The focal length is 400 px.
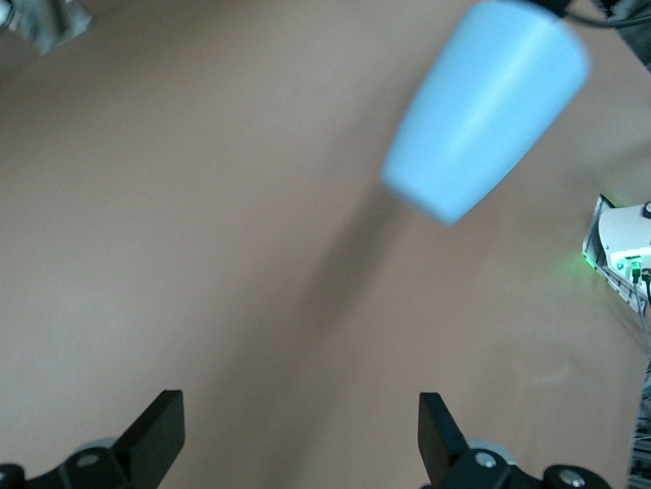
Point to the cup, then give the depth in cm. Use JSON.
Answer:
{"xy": [485, 105], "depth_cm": 22.0}

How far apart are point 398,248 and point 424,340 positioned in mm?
151

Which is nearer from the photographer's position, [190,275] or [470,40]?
[470,40]

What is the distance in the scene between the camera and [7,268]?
42.4cm

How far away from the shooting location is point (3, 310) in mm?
414

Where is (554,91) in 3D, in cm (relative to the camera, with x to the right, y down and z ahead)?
(12.2, -8.1, 20.9)

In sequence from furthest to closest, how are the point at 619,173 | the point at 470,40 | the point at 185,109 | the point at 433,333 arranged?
the point at 619,173 > the point at 433,333 > the point at 185,109 > the point at 470,40

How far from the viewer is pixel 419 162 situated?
0.250 meters

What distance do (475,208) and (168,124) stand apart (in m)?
0.538

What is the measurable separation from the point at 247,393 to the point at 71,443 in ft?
0.618

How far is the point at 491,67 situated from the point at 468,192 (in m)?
0.073

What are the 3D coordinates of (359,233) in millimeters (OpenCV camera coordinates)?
(53, -17, 619)

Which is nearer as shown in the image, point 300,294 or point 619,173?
point 300,294

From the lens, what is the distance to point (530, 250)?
77.3 centimetres

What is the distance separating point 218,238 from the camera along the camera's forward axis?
52.6 centimetres

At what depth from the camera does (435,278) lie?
658 millimetres

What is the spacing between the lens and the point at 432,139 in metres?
0.242

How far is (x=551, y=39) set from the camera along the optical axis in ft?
0.643
